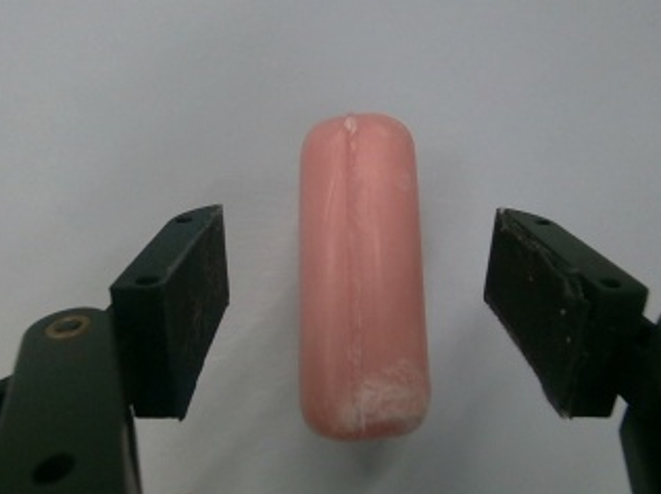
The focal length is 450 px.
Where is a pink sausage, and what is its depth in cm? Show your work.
Location: (361, 276)
Opposite edges: (348, 116), (368, 438)
Size in pixels = √((368 - 348)² + (438 - 116)²) = 323 px
Real size ≈ 7.6 cm
Depth = focal length · real size / size in pixels = 450 · 7.6 / 323 = 10.6 cm
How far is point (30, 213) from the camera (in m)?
0.162
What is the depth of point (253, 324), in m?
0.154
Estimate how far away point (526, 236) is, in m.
0.093
